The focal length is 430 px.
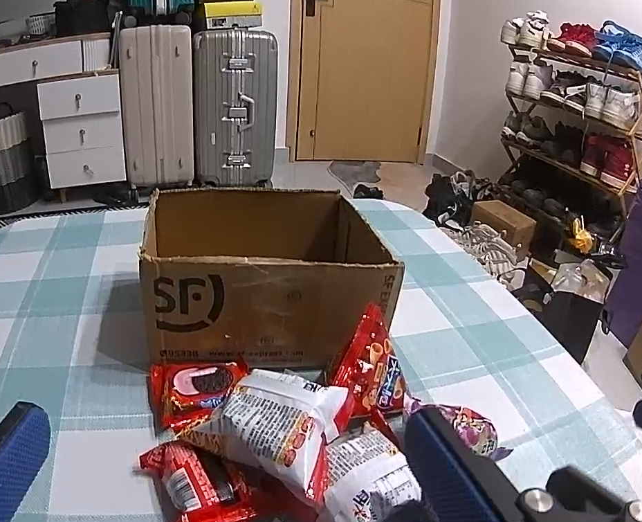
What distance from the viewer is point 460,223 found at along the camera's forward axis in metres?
2.120

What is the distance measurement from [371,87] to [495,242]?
148.1 centimetres

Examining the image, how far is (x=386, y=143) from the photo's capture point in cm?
298.3

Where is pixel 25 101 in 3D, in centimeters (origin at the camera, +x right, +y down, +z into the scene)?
(-148.9, -88.2, 171.3)

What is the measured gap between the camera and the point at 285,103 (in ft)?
8.564

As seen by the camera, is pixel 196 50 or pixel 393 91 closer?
pixel 196 50

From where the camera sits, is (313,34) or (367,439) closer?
(367,439)

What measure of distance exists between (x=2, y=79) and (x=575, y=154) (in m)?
2.665

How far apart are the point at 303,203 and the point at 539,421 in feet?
1.241

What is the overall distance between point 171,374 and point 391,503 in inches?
8.60

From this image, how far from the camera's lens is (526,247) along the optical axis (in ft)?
6.110

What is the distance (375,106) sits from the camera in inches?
110.82

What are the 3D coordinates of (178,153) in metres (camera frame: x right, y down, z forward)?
(-0.700, -0.552, 2.005)

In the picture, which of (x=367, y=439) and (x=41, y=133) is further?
(x=41, y=133)

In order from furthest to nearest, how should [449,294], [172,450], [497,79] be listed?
[497,79] > [449,294] > [172,450]

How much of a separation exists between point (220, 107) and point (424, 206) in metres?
1.268

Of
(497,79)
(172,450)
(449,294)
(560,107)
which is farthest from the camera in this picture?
(497,79)

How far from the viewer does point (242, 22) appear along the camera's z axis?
1.871 metres

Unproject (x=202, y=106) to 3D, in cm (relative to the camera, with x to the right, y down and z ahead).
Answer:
(-55.7, -77.0, 194.6)

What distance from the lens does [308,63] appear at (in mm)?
2520

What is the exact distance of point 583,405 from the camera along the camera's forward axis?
417 millimetres

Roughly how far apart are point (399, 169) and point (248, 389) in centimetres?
290.7

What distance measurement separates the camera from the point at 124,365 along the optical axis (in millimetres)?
385
